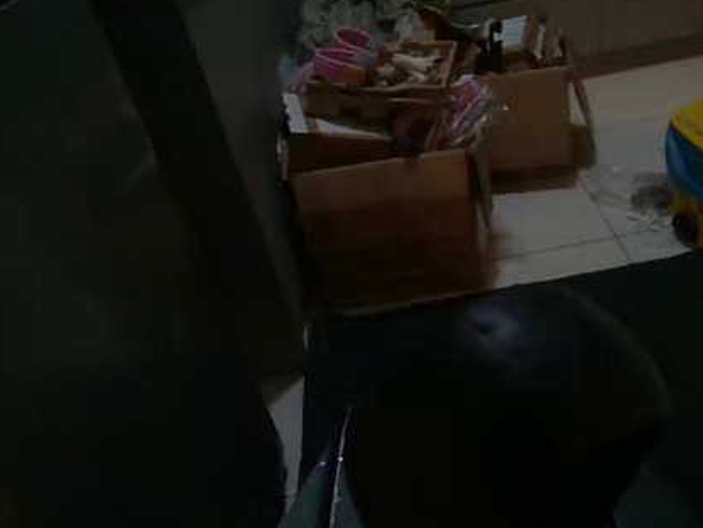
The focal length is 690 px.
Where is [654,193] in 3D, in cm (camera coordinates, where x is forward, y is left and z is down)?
(142.6, -65.9, -15.2)

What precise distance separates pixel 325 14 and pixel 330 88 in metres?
0.463

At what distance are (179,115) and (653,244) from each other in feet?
3.065

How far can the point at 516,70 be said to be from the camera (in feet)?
4.898

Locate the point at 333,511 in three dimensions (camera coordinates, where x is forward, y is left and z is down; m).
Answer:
(0.085, 0.002, 0.031)

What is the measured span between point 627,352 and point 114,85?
0.788 metres

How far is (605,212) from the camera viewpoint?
145.5 centimetres

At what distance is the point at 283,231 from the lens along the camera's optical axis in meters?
1.231

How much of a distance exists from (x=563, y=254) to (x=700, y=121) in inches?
14.29

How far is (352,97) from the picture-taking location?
1.267 metres

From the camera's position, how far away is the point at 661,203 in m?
1.409

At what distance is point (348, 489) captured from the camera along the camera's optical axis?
8.5 centimetres

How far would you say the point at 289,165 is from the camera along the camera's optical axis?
4.228 ft

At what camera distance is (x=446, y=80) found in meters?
1.281

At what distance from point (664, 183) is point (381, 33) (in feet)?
2.452

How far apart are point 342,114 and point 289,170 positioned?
14.4 centimetres

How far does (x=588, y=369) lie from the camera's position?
76mm

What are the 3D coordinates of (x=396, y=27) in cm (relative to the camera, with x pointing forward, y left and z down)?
(163.1, -10.9, -56.6)
